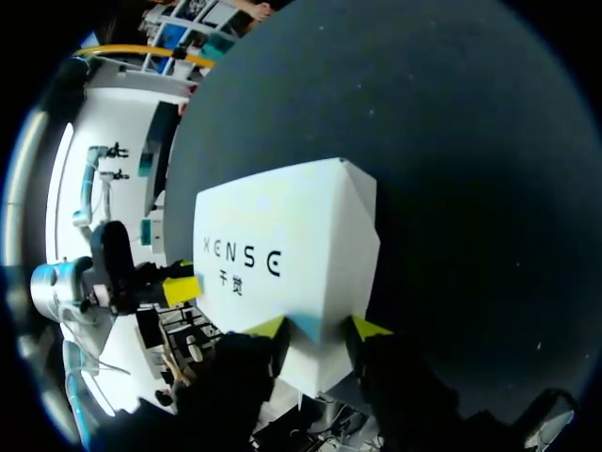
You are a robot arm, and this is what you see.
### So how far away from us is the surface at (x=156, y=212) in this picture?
around 198.6 centimetres

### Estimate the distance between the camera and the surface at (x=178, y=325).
around 176.5 centimetres

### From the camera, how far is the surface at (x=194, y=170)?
around 33.5 centimetres

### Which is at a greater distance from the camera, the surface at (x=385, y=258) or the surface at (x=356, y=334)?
the surface at (x=385, y=258)

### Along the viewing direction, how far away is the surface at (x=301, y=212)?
around 10.1 centimetres

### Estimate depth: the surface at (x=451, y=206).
around 9.1 centimetres

